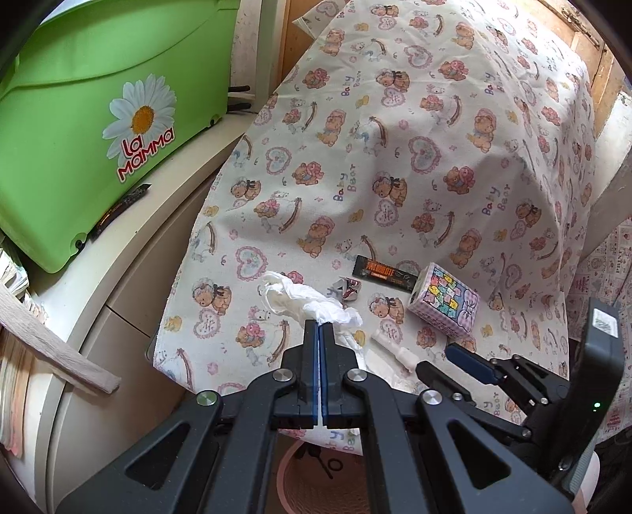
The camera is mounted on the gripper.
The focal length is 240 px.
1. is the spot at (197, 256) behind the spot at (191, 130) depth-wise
No.
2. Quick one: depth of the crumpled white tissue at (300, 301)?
I'd say 13.7 cm.
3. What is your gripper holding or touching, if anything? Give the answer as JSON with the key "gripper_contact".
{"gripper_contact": "crumpled white cloth or tissue"}
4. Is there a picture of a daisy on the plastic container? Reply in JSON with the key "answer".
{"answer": "yes"}
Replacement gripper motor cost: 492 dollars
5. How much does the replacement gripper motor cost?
492 dollars
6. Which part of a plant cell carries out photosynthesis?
The chloroplast
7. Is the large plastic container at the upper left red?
No, the container is green.
